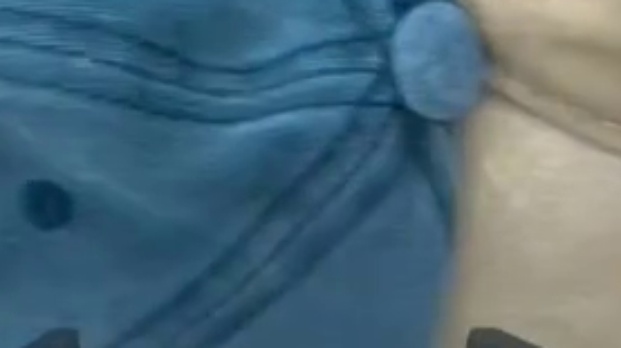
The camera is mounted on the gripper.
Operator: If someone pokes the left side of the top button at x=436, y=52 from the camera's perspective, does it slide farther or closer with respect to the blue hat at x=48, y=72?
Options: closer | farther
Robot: farther
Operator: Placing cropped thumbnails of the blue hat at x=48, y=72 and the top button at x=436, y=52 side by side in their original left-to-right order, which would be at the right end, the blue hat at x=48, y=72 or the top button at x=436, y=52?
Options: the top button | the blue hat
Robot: the top button
